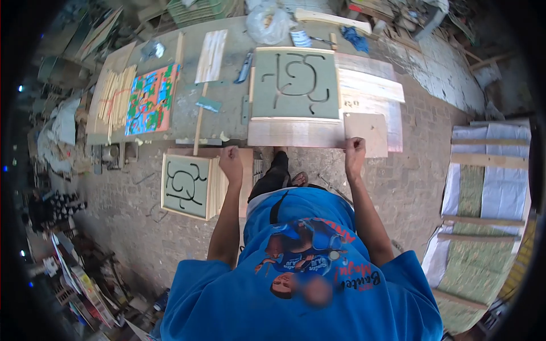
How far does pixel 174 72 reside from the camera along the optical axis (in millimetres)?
532

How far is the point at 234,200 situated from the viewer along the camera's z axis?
49.0 cm

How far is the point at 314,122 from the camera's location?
22.13 inches

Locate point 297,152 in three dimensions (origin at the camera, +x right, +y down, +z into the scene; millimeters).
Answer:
(157, -128, 1311)

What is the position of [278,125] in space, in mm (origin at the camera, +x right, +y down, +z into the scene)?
(4, -149, 580)

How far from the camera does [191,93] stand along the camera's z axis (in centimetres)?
57.6

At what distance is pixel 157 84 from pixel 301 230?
2.473 ft

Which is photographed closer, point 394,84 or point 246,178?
point 394,84

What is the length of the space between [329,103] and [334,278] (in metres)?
0.525

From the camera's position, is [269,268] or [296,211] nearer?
[269,268]

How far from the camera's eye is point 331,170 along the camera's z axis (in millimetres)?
1321

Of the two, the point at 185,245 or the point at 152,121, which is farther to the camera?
the point at 185,245

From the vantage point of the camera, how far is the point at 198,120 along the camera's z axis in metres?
0.578

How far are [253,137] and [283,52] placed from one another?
343mm

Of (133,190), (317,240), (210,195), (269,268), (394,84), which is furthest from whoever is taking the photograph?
(133,190)

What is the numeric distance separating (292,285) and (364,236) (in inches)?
11.49

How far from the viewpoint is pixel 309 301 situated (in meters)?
0.160

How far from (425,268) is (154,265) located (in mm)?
3118

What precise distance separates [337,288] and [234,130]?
1.791 ft

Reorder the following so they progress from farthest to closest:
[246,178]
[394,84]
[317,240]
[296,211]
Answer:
[246,178], [394,84], [296,211], [317,240]

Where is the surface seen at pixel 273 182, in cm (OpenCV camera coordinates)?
(-1.3, 4.5, 61.8)

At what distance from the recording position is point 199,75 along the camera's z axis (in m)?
0.556

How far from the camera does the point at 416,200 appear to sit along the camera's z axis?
1.246 m
